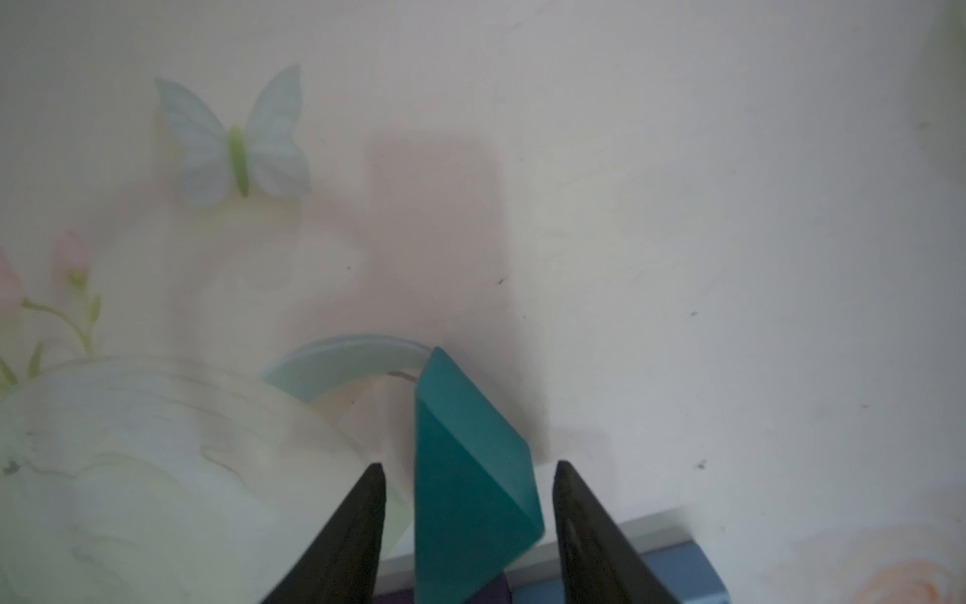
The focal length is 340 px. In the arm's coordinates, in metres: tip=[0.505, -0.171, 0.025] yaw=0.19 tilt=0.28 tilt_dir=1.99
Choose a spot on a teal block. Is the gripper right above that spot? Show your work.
Teal block: at (478, 502)
Going straight down, the gripper lands at: (473, 483)
Offset right in the image ~ 0.002 m
Offset up in the image ~ 0.006 m (measured parallel to the ground, though from here the point appears below the landing spot)
Image right, in the arm's axes = (cos(yaw), sin(yaw)) = (cos(0.19), sin(0.19)) = (0.982, 0.189)
Image up, in the arm's axes = (-sin(yaw), cos(yaw)) = (-0.189, 0.982)
Move = offset right * image right + offset up * image up = 0.002 * (0.982, 0.189) + 0.006 * (-0.189, 0.982) = (0.001, 0.006) m
Goal = tip + move = (0.505, -0.171) + (0.001, 0.006) = (0.506, -0.165) m
Distance to move = sqrt(0.001**2 + 0.006**2) = 0.006 m
Lined up (within 0.02 m)? 0.006 < 0.02, so yes
